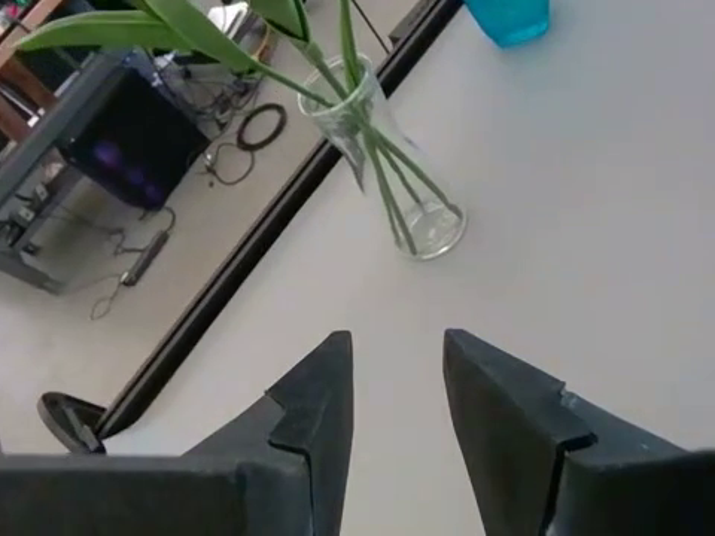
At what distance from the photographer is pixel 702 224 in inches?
10.43

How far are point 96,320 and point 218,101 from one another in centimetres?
129.1

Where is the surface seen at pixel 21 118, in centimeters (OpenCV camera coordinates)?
(-163.5, -72.8, 230.4)

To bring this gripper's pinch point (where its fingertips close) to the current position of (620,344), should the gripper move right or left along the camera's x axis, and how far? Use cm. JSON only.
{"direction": "right", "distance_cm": 13.0}

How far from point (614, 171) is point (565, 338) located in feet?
0.383

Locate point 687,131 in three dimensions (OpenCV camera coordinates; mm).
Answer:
(202, -83, 296)

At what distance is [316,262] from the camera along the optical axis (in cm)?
39.5

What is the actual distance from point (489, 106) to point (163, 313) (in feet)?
5.897

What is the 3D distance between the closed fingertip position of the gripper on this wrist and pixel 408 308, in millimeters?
220

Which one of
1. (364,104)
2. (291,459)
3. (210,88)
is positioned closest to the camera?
(291,459)

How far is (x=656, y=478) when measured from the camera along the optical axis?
4.2 cm

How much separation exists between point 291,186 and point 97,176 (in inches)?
81.62

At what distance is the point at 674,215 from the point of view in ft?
0.901

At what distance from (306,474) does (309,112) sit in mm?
228

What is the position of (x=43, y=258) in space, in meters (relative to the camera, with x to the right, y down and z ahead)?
(-1.806, -0.055, 2.727)

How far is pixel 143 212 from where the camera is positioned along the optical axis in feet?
7.952

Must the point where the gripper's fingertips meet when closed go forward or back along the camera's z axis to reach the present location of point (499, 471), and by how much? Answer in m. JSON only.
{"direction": "back", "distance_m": 0.035}

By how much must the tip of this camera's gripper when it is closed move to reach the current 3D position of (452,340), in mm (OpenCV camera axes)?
(11, -5, -9)

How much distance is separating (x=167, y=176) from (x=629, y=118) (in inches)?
92.33

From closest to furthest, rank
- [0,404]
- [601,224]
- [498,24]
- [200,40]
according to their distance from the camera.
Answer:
[200,40], [601,224], [498,24], [0,404]

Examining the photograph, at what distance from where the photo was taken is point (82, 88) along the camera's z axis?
2.156 metres

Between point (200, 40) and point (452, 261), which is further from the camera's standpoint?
point (452, 261)

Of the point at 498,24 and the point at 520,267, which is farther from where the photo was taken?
the point at 498,24

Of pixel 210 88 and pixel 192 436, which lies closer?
pixel 192 436

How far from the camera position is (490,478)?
3.10 inches

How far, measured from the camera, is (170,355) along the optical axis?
1.363ft

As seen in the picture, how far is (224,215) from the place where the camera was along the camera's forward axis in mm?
2061
